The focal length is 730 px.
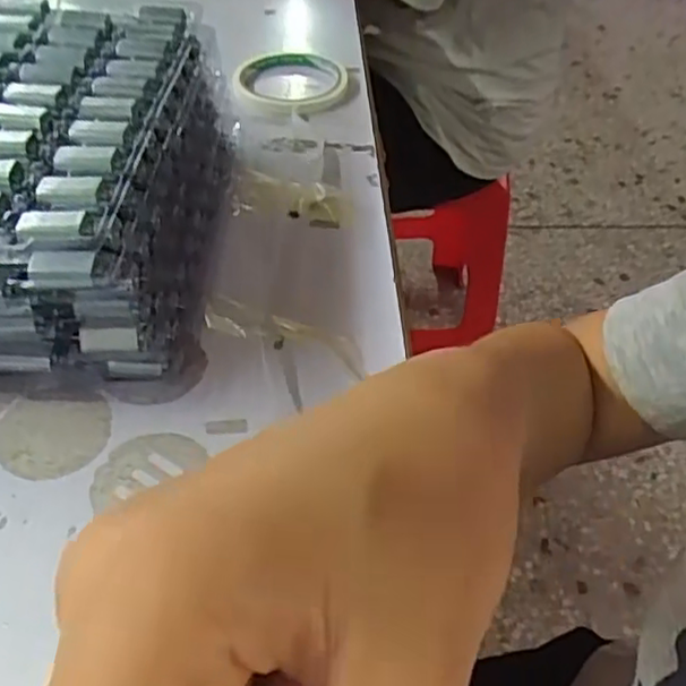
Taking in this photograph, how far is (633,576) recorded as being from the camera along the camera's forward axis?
112.3 cm

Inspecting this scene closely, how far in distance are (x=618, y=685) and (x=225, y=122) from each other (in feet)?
1.423

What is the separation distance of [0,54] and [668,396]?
383 mm

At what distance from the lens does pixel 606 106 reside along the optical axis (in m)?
1.972

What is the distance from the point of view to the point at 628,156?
73.28 inches

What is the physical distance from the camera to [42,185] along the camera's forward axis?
321mm

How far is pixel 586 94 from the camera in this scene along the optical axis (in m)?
1.962

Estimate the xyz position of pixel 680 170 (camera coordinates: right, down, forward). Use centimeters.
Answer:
(84.2, -43.0, 181.1)

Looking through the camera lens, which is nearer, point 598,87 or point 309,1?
point 309,1

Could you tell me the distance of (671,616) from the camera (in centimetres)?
23.0

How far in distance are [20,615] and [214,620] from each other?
0.795 feet

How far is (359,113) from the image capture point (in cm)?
55.8

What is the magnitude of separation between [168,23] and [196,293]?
0.168 m

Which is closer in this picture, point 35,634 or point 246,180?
point 35,634

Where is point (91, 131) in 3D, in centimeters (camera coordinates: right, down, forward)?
(-12.1, -10.1, 34.8)

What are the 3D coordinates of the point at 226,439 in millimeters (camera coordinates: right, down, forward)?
(-56, 47, 352)

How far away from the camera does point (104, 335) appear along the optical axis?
1.103ft

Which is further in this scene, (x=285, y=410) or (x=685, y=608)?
(x=285, y=410)

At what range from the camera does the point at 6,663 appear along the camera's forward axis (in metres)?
0.277

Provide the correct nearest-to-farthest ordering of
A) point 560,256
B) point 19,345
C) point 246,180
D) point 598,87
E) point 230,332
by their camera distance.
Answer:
1. point 19,345
2. point 230,332
3. point 246,180
4. point 560,256
5. point 598,87

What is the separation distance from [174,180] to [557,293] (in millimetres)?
1218

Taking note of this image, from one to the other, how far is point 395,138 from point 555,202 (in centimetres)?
87.2

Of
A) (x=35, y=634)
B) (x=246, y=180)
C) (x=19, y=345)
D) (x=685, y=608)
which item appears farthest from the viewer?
(x=246, y=180)
